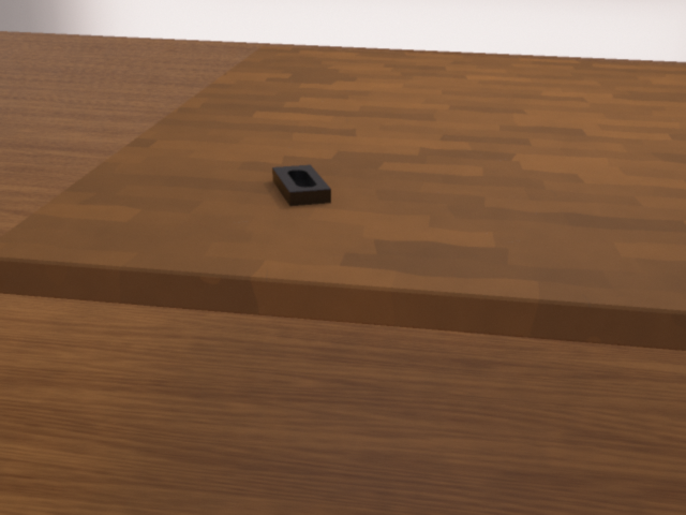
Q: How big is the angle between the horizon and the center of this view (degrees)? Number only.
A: 24
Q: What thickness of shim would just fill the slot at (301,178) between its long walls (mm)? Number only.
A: 18
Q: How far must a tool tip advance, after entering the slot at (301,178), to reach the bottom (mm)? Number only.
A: 9
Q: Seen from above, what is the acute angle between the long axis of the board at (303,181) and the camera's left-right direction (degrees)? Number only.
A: 73
